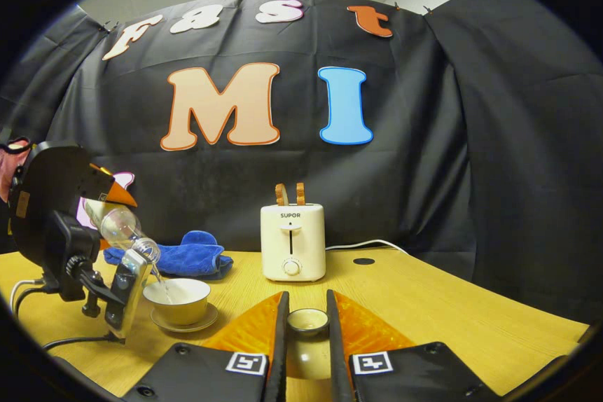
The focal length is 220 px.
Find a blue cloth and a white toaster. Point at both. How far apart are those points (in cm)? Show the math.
Blue cloth: at (193, 260), depth ≈ 41.4 cm
White toaster: at (293, 223), depth ≈ 40.9 cm
Difference in the image plane ≈ 23.8 cm
Depth difference = 41.4 − 40.9 = 0.5 cm
Straight-line distance = √(difference in the image plane² + depth difference²) = √(23.8² + 0.5²) = 23.8 cm
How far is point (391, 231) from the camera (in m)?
0.658
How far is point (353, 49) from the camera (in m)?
0.664
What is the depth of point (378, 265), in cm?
50.5
